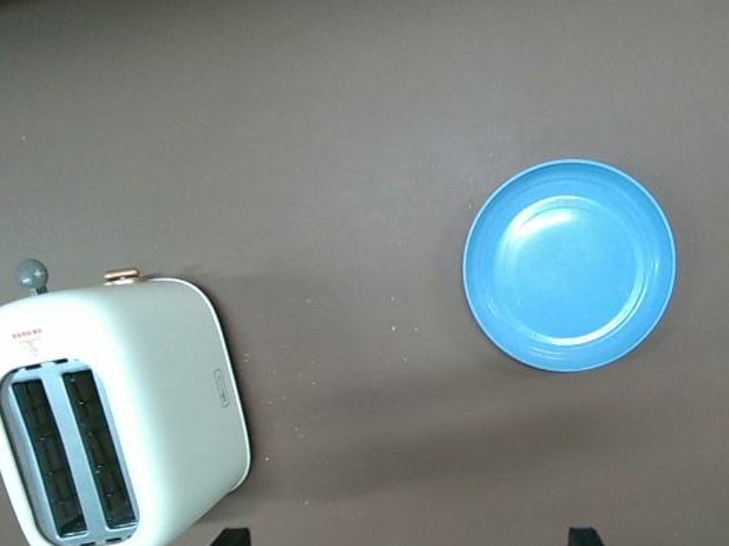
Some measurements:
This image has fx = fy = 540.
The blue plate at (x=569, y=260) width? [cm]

I'd say 19.8 cm.

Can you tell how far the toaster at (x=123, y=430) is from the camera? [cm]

Roughly 40.2 cm from the viewpoint.

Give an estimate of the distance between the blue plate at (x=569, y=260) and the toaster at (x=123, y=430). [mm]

My estimate is 407 mm.

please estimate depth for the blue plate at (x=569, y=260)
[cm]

Approximately 51.9 cm.

